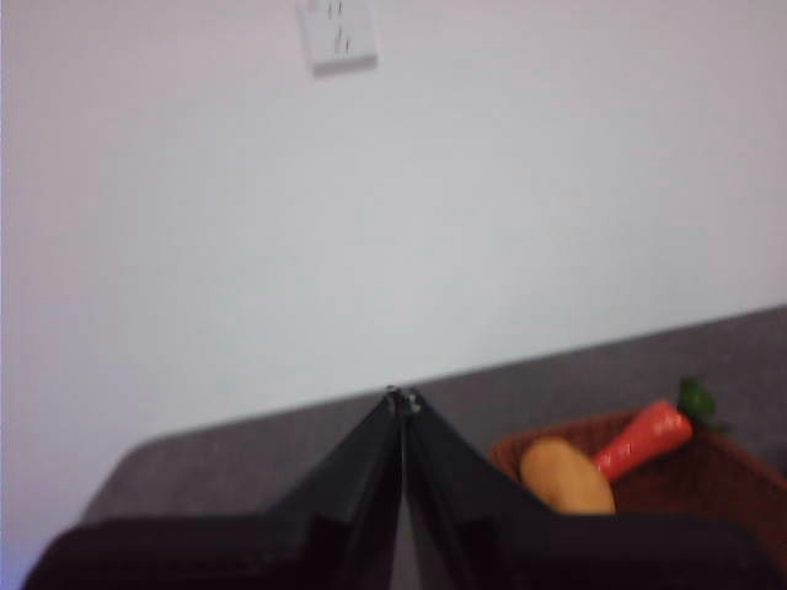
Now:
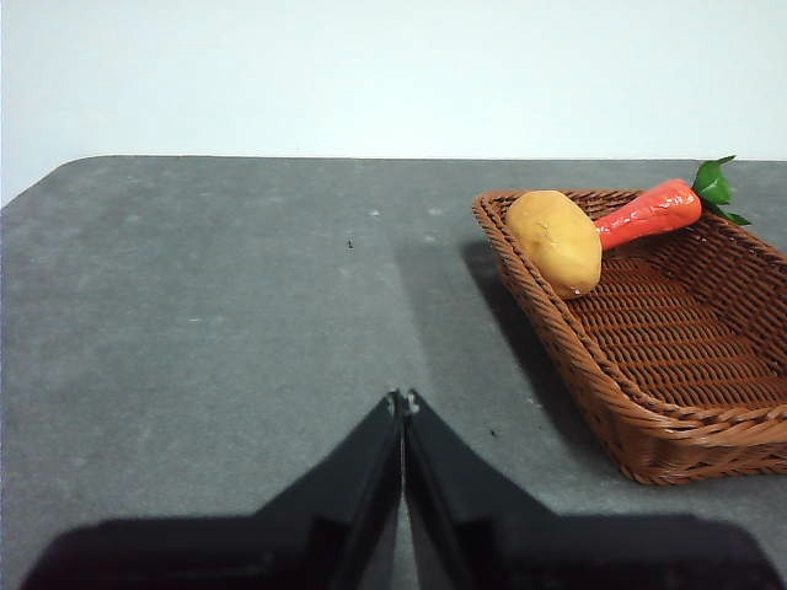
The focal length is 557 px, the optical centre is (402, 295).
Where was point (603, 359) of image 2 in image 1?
out of view
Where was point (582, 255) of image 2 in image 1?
[593, 506]
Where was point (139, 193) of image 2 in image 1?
[194, 477]
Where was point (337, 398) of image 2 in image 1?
out of view
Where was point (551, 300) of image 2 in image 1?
hidden
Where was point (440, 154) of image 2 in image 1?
[452, 370]
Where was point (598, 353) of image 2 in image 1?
out of view
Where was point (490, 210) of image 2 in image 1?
[504, 466]
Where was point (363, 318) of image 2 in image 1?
out of view
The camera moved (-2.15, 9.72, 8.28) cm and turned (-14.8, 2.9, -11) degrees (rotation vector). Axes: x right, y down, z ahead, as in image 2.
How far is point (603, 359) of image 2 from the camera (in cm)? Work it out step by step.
Match in image 1: out of view, so can't triangulate
Depth by eye ~ 26.3 cm
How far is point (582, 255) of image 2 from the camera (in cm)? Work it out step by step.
Match in image 1: (593, 506)
Lens distortion: small
Without the rotation = (593, 506) rotated by (14.8, -2.9, 11) degrees = (524, 379)
Parallax in y = 379 - 255 = 124 px
Pixels from centre = 379 - 295 = 84 px
Depth = (focal length * move down - pixels from centre * move ahead) / parallax = (557 * 9.72 - 84 * 8.28) / 124 = (5414.04 - 695.52) / 124 = 4718.52 / 124 = 38.1 cm
